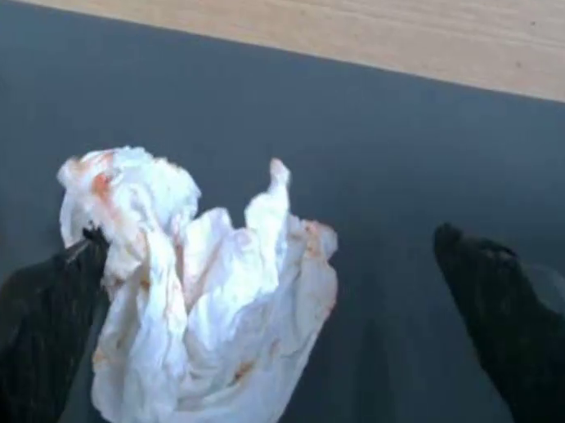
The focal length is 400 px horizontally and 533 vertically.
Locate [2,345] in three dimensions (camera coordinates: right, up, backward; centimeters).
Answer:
(-5.3, -1.9, -7.0)

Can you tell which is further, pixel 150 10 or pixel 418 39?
pixel 418 39

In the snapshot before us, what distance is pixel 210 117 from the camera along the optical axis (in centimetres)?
17.7

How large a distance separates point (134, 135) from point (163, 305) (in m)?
0.08

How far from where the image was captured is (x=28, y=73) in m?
0.16

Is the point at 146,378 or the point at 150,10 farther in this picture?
the point at 150,10

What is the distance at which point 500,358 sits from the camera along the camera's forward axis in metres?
0.10

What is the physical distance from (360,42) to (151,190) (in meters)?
0.16

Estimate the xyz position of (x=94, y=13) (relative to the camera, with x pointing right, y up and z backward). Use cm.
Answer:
(-9.5, 7.5, -19.7)

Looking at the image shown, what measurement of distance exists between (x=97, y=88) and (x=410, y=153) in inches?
5.72

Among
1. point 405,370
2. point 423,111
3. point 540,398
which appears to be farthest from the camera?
point 423,111

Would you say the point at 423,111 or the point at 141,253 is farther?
the point at 423,111

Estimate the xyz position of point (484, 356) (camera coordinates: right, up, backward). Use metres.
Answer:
(0.052, -0.028, -0.106)

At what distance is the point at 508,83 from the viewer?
253 millimetres

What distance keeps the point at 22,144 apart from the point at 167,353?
10.1 cm

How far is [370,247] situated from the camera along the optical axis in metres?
0.17

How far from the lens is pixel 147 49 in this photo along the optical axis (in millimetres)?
189

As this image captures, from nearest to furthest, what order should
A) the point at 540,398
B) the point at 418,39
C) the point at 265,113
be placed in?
the point at 540,398, the point at 265,113, the point at 418,39

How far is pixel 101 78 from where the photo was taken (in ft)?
0.57

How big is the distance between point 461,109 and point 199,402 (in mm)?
192

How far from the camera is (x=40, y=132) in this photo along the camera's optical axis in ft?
0.49

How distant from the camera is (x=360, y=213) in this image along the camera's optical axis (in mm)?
173

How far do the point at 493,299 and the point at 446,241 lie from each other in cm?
2.3
